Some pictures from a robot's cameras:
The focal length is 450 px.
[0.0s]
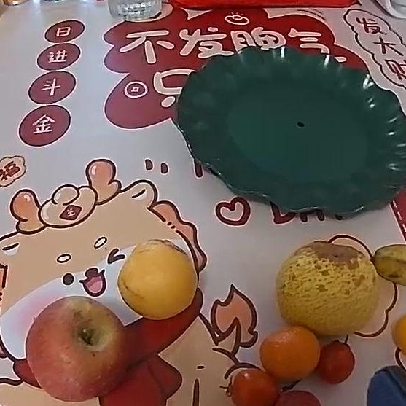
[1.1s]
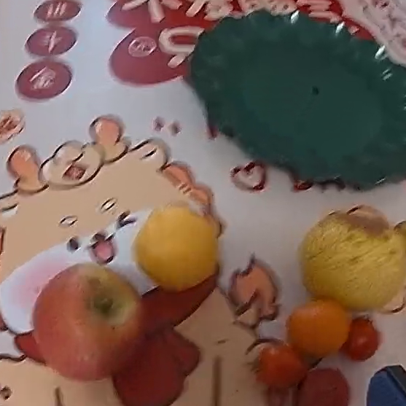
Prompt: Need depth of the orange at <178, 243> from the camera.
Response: approximately 0.263 m

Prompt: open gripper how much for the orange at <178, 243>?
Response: approximately 0.052 m

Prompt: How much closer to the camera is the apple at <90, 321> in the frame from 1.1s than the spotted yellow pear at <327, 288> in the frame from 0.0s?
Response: 0.044 m

